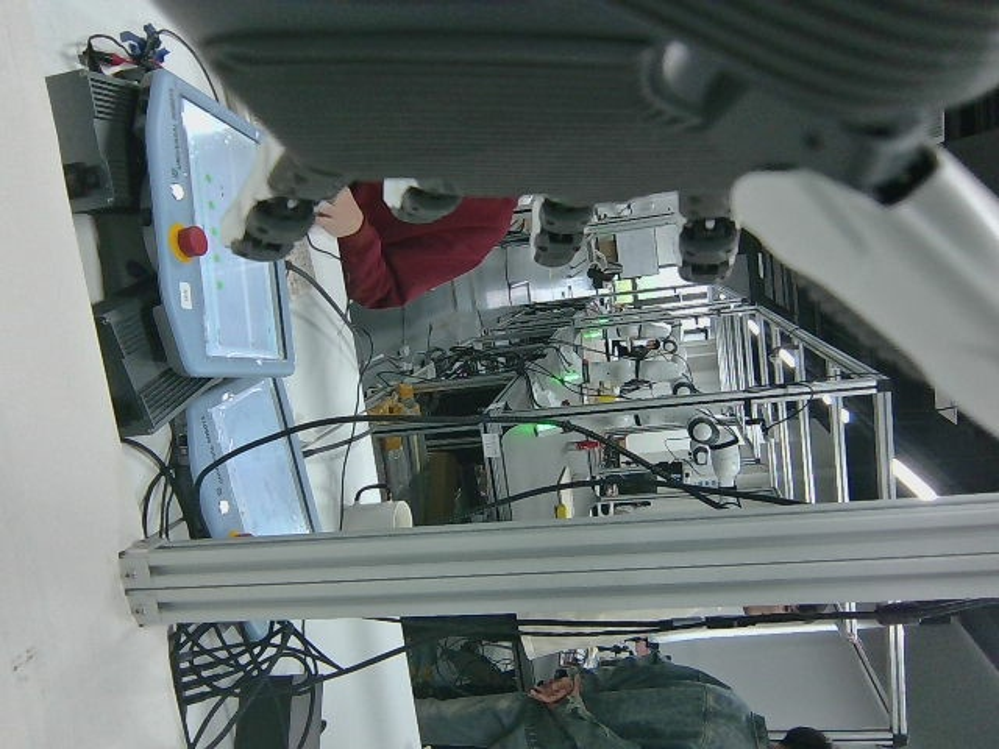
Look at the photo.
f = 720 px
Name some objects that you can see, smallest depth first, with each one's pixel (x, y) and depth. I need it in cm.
- blue tablet control panel: [220, 314]; 73.1 cm
- blue tablet control panel: [263, 490]; 88.9 cm

